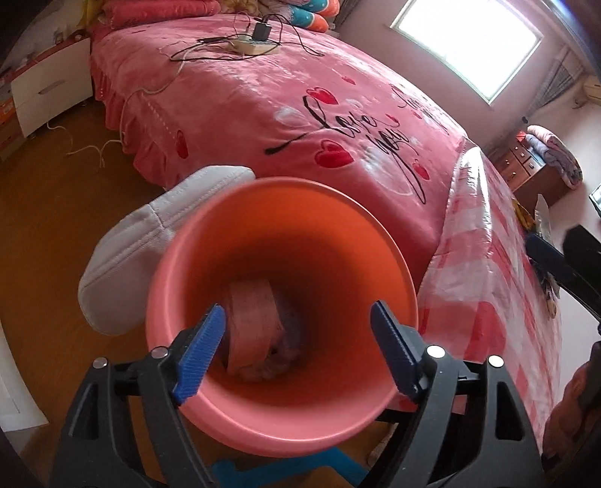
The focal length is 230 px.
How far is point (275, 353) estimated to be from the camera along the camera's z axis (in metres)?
0.24

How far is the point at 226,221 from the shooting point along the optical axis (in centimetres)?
17.7

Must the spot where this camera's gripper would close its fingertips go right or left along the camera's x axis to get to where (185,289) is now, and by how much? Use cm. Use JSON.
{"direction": "left", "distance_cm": 7.5}

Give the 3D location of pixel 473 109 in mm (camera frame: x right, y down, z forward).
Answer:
(1905, -1472, 1604)

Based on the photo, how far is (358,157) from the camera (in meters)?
0.31

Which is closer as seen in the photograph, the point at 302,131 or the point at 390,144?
the point at 302,131

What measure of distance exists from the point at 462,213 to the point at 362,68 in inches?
34.34

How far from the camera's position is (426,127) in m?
0.60

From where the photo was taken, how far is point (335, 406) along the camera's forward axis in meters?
0.15

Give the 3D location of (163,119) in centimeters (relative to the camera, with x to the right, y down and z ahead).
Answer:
(-27.0, -25.5, 35.5)

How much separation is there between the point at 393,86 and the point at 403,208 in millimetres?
855

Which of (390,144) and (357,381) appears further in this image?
(390,144)

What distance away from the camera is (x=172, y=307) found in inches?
4.58

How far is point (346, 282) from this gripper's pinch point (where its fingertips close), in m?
0.14

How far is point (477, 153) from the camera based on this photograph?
1.207 ft

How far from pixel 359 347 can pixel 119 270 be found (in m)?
0.24

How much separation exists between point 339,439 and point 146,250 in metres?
0.20

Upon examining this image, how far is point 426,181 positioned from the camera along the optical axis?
38.8 centimetres

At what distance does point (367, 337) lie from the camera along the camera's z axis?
0.726 ft

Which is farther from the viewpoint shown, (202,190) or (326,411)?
(202,190)

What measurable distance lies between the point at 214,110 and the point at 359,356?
1.317 ft

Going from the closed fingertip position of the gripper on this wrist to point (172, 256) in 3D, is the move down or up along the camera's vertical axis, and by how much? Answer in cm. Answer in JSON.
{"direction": "up", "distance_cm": 2.8}

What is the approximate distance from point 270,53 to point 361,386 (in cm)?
77.0

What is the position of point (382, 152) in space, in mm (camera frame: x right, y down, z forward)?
(147, -161, 356)

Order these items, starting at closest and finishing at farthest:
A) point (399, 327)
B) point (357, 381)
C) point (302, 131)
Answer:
1. point (399, 327)
2. point (357, 381)
3. point (302, 131)

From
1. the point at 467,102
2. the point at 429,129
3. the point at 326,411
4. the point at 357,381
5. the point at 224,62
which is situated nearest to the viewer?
the point at 326,411

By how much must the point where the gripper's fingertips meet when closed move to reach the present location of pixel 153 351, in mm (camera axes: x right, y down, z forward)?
(-54, 5, -63)
